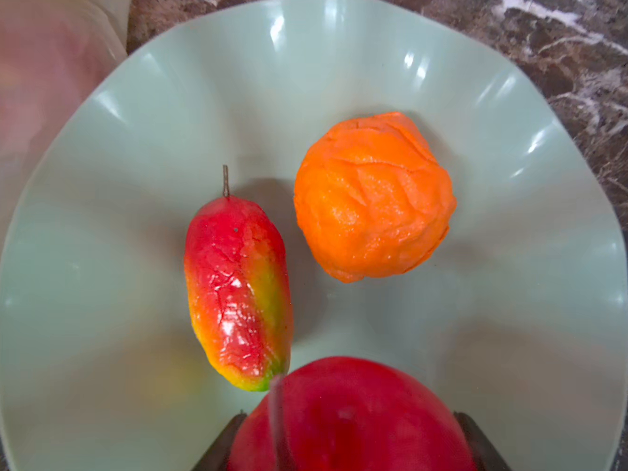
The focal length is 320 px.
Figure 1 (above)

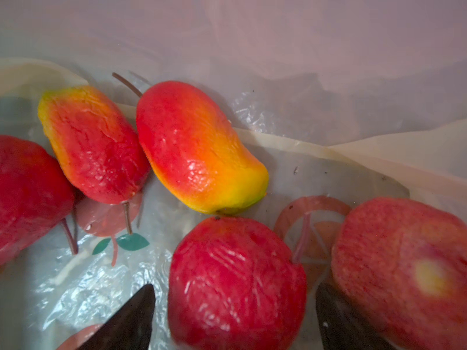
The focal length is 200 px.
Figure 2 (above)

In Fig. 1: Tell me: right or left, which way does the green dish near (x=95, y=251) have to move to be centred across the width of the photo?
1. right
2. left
1
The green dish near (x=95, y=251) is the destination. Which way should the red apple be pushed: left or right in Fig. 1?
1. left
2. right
1
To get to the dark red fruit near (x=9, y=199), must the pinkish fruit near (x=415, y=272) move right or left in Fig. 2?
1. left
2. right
1
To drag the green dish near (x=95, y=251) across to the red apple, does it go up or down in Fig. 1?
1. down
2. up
1
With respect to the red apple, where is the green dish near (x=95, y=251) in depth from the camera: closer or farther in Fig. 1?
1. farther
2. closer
1
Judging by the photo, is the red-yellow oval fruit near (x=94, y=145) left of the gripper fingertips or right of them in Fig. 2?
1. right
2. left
2
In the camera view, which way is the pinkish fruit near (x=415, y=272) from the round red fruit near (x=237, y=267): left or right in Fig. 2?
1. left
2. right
2
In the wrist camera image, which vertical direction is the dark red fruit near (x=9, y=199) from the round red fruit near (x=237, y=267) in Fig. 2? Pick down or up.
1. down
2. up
2
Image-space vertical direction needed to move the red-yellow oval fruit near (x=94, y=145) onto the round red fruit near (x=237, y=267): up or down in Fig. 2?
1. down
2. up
1
